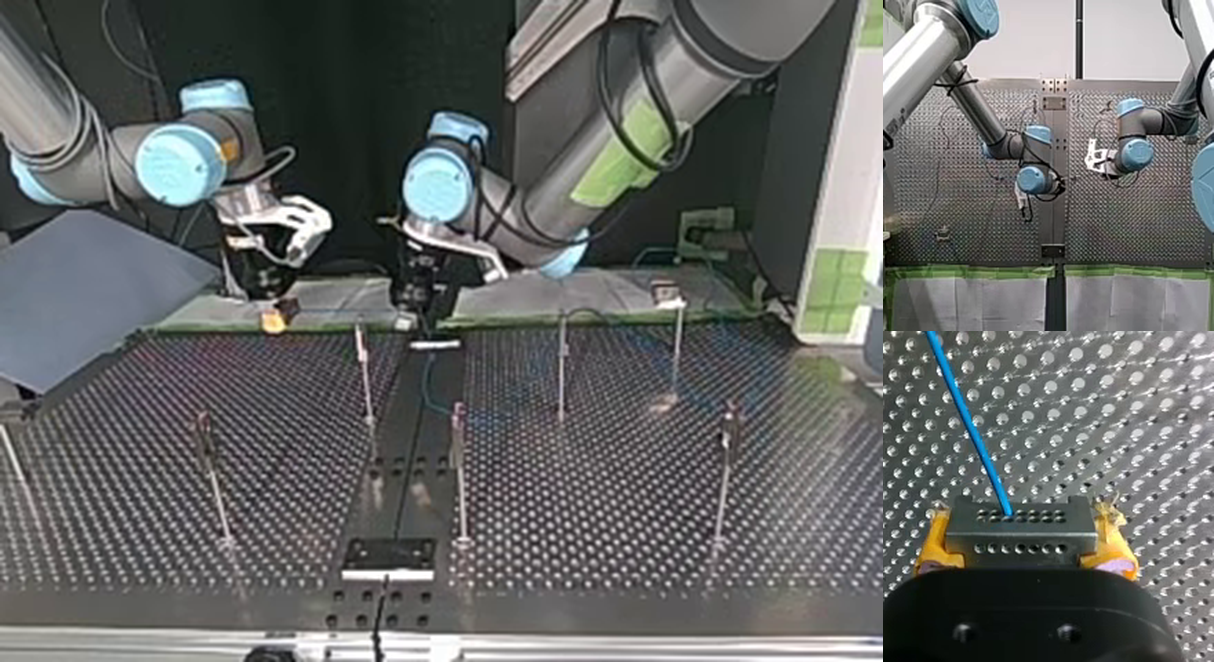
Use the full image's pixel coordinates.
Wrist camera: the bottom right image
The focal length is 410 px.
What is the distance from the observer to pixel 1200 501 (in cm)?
34.9

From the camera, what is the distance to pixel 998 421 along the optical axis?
0.347 m

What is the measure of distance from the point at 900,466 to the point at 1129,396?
0.211 metres

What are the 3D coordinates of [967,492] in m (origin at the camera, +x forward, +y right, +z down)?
(0.379, -0.074, -0.003)

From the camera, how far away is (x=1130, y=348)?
0.310 metres

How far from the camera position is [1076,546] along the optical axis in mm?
122

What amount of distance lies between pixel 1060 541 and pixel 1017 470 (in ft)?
0.805

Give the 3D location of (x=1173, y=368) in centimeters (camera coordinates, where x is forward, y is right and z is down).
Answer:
(31.2, 9.0, -9.3)

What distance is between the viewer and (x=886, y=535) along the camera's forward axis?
413 mm

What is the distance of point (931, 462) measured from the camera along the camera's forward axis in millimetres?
372

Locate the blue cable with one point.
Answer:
(966, 417)

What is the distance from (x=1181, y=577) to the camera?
38.1cm

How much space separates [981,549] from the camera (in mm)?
122

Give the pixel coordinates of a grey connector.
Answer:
(1018, 516)

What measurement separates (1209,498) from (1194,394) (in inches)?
3.36

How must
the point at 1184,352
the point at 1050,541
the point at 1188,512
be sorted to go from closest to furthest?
the point at 1050,541 → the point at 1184,352 → the point at 1188,512

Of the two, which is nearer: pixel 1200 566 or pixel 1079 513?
pixel 1079 513

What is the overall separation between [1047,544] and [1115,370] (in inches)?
9.05

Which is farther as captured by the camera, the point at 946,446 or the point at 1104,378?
the point at 946,446
